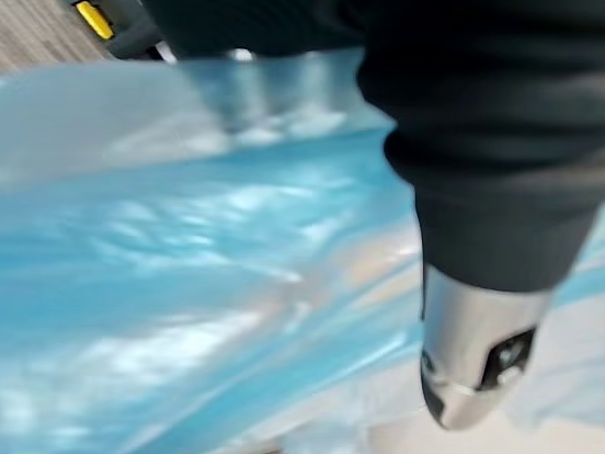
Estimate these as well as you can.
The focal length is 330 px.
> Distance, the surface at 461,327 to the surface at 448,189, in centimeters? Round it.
~5 cm
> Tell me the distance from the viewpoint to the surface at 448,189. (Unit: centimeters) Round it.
~7 cm
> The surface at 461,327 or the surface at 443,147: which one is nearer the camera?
The surface at 443,147
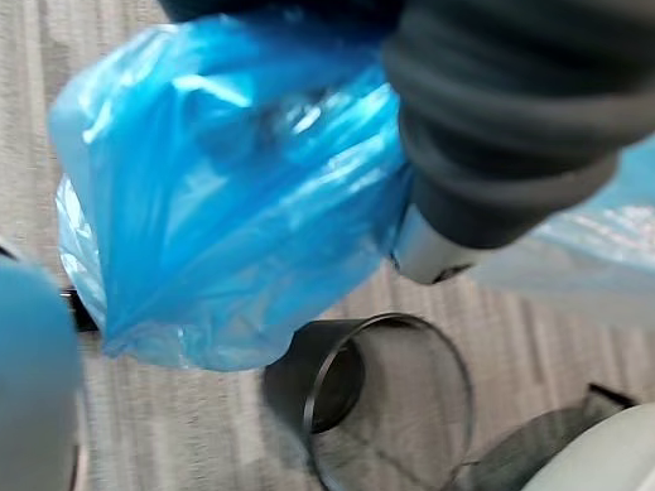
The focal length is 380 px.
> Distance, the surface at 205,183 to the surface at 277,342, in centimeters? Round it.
~6 cm
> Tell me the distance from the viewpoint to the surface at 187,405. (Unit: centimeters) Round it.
~54 cm
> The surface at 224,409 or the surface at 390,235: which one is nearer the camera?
The surface at 390,235
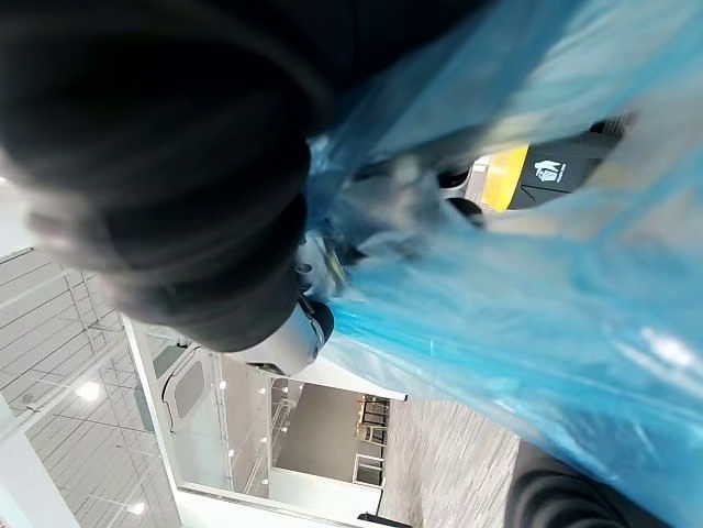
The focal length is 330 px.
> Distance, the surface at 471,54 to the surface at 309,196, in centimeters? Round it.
~4 cm
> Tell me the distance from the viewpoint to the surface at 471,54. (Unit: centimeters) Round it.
~6 cm
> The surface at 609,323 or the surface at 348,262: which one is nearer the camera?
The surface at 348,262
